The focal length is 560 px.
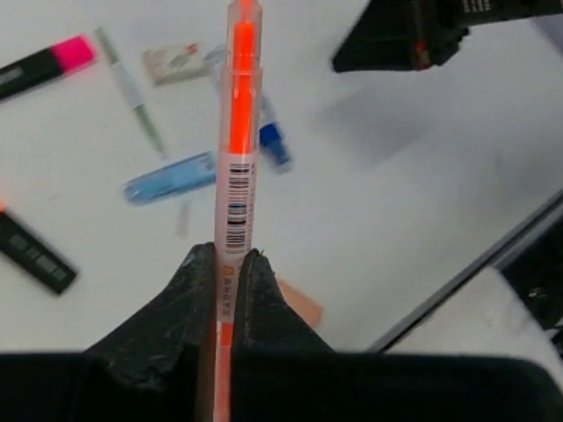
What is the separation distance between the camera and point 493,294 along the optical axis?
542 mm

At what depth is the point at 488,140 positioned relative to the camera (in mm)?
634

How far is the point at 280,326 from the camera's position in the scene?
3.59 inches

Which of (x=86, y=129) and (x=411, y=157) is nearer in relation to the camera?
(x=86, y=129)

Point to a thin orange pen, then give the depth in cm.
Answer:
(237, 126), 12.4 cm

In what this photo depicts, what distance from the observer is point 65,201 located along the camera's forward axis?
1.416ft

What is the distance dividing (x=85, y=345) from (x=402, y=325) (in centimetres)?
27.0

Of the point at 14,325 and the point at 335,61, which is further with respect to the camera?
the point at 335,61

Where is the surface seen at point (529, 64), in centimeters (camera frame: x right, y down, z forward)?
(31.7, -18.8, 71.8)

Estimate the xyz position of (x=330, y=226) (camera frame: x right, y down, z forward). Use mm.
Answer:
(45, 14, 513)

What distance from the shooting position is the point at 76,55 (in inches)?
18.56

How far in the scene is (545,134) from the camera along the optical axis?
675 mm

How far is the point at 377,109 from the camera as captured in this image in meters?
0.592

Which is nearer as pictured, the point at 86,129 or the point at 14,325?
the point at 14,325

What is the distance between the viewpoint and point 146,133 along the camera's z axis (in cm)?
48.1

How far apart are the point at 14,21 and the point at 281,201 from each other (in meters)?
0.288

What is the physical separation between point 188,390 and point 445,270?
1.646ft

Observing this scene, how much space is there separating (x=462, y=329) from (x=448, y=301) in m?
0.028
